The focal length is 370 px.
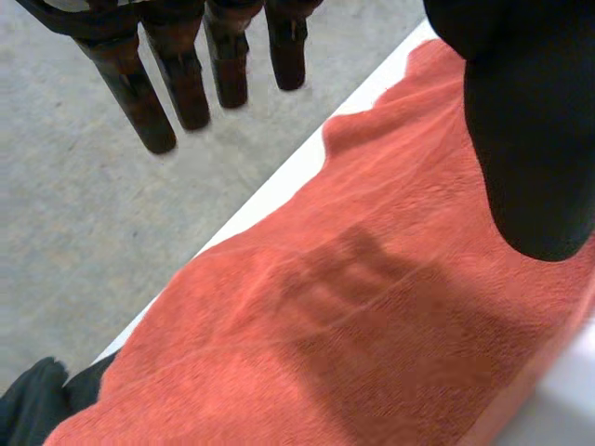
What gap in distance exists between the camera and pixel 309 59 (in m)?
0.698

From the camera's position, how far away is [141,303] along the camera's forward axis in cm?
63.4
